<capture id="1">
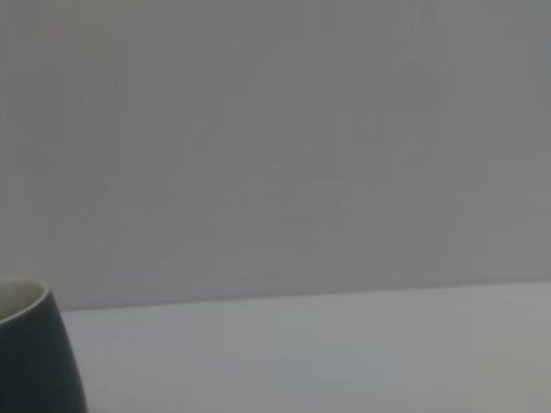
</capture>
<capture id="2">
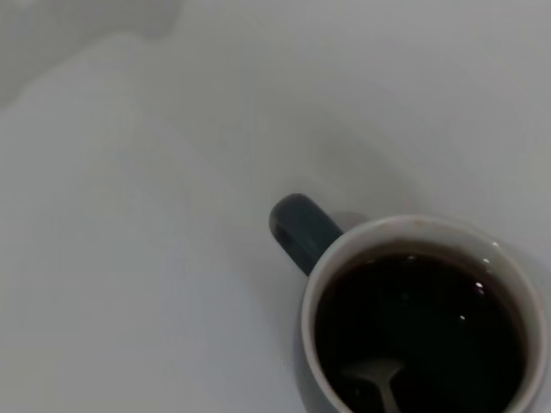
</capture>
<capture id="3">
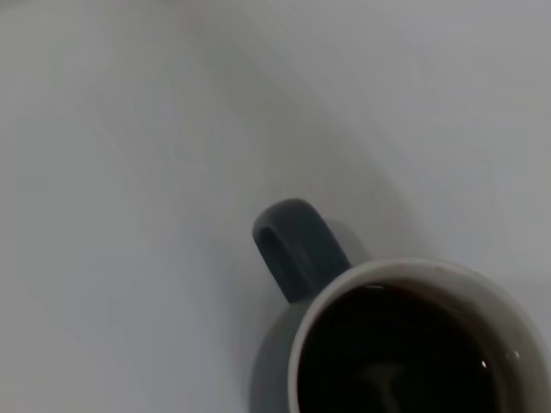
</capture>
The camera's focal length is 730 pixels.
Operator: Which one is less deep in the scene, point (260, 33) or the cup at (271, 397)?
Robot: the cup at (271, 397)
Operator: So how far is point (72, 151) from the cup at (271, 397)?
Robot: 132 millimetres
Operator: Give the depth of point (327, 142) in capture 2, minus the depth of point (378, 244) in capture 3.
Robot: 54 millimetres
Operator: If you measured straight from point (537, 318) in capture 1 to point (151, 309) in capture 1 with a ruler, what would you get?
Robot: 262 millimetres
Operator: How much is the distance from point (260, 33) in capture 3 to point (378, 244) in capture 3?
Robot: 113 millimetres
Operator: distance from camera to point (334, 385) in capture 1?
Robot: 395 millimetres
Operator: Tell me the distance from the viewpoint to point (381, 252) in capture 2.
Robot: 279 millimetres
